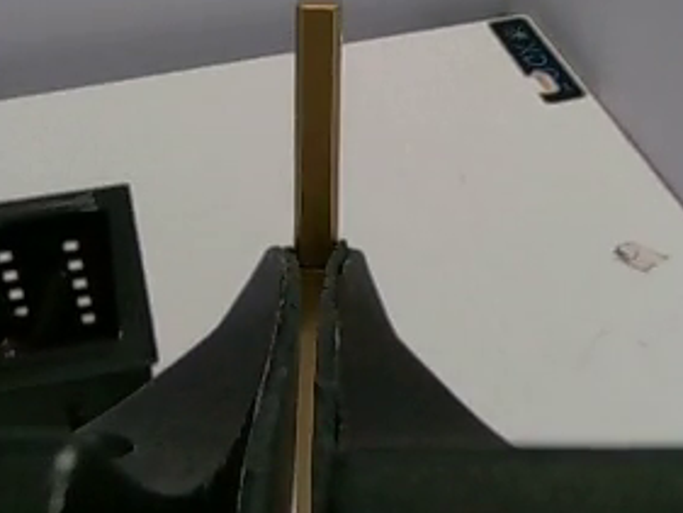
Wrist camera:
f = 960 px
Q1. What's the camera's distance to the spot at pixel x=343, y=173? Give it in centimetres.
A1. 63.8 centimetres.

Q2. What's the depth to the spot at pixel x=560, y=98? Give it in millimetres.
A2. 698 millimetres.

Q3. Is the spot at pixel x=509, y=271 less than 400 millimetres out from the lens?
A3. Nope.

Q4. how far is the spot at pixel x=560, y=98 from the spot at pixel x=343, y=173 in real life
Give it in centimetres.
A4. 18.2 centimetres.

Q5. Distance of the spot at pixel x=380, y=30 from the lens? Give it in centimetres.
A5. 79.1 centimetres.

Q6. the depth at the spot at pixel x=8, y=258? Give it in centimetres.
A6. 44.1 centimetres.

